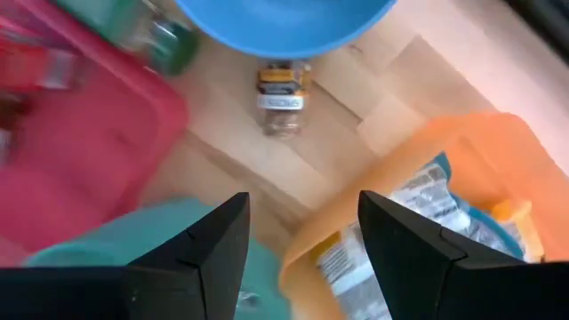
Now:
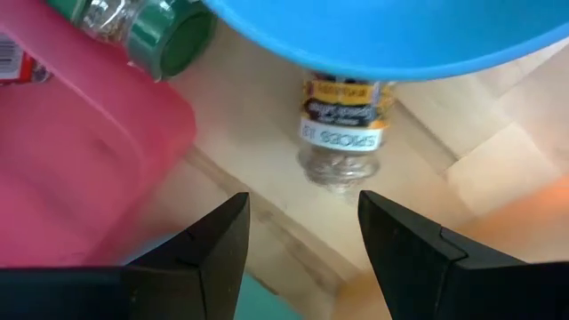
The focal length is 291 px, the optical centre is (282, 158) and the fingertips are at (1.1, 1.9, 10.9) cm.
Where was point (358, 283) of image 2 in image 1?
[309, 218]
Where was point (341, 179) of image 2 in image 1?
[284, 129]
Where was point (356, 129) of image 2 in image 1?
[288, 96]
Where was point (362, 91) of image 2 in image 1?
[287, 73]
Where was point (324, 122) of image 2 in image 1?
[268, 93]
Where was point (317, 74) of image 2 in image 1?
[262, 65]
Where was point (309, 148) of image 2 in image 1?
[263, 112]
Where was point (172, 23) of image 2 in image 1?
[175, 44]
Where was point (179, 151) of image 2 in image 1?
[176, 133]
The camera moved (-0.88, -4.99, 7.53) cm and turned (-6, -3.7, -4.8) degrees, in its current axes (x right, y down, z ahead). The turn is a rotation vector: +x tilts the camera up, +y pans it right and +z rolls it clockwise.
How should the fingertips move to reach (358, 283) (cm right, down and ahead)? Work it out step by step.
Match in image 1: (309, 218)
Lens distortion: small
Corrected for the turn = (309, 218) rotated by (6, 3.7, 4.8) degrees = (324, 190)
Disparity in y = 190 − 283 = -93 px
Pixels from centre = 190 − 158 = 32 px
Depth = (focal length × move down − pixels from centre × move ahead) / disparity = (291 × (-4.99) − 32 × 7.53) / (-93) = (-1452.09 − 240.96) / (-93) = -1693.05 / (-93) = 18.2 cm
Right of the camera = (x − centre x) × depth / focal length = (358 − 282) × 18.2 / 291 = 4.8 cm
Down from the camera = (y − centre y) × depth / focal length = (283 − 158) × 18.2 / 291 = 7.8 cm
Offset = (right, down, depth) − fingertips = (4.8, 7.8, 18.2) − (1.1, 1.9, 10.9) = (3.7, 5.9, 7.3) cm
Would closing now pinch that exact spot? no
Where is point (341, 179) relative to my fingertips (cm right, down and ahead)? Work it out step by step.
Match in image 1: (284, 129)
Lens distortion: small
Corrected for the turn = (284, 129) rotated by (6, 3.7, 4.8) degrees = (307, 99)
Disparity in y = 99 − 179 = -80 px
Pixels from centre = 99 − 158 = -59 px
Depth = (focal length × move down − pixels from centre × move ahead) / disparity = (291 × (-4.99) − (-59) × 7.53) / (-80) = (-1452.09 − (-444.27)) / (-80) = -1007.82 / (-80) = 12.6 cm
Right of the camera = (x − centre x) × depth / focal length = (341 − 282) × 12.6 / 291 = 2.6 cm
Down from the camera = (y − centre y) × depth / focal length = (179 − 158) × 12.6 / 291 = 0.9 cm
Offset = (right, down, depth) − fingertips = (2.6, 0.9, 12.6) − (1.1, 1.9, 10.9) = (1.5, -1.0, 1.7) cm
Would closing now pinch that exact spot? no
